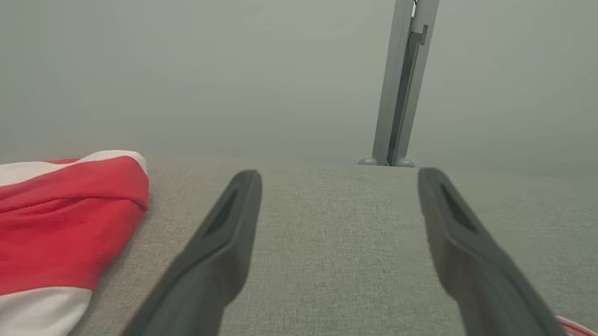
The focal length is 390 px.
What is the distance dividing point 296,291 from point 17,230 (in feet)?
0.593

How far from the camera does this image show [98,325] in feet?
0.811

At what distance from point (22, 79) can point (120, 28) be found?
0.206 metres

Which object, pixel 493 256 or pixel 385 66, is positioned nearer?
pixel 493 256

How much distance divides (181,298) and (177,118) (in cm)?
71.0

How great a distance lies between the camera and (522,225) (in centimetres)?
34.6

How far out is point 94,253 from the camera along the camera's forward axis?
265mm

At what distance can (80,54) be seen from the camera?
27.50 inches

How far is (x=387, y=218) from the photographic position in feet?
1.144

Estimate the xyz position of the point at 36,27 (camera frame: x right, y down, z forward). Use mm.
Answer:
(-427, -231, 680)

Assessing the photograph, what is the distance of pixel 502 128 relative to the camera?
717 millimetres

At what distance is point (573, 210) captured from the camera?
37.8 cm

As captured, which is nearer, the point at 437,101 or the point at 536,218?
the point at 536,218

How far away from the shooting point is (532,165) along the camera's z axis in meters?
0.747

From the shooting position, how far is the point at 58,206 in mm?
288

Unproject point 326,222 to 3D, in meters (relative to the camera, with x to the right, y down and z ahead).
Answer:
(0.025, 0.047, 0.341)

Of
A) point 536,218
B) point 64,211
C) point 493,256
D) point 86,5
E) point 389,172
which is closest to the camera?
point 493,256

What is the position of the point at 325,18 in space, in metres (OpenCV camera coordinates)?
(0.044, -0.247, 0.643)

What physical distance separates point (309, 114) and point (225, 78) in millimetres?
159

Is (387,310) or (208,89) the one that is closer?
(387,310)

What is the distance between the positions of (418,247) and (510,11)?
0.521m

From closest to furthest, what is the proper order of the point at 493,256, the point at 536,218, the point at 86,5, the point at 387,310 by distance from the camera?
the point at 493,256, the point at 387,310, the point at 536,218, the point at 86,5

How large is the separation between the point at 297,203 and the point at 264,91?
0.384m
